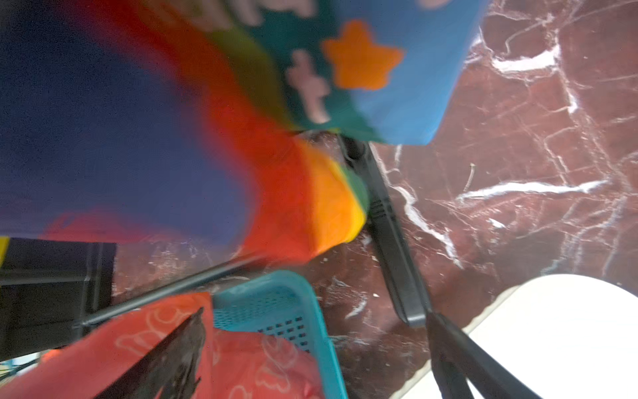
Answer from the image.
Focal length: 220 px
the surface at <420, 253> / the surface at <437, 381> distance ... 196 mm
the surface at <416, 147> behind the surface at <577, 323> (depth) ... 99 mm
camera-to-surface at <420, 253> distance ... 267 mm
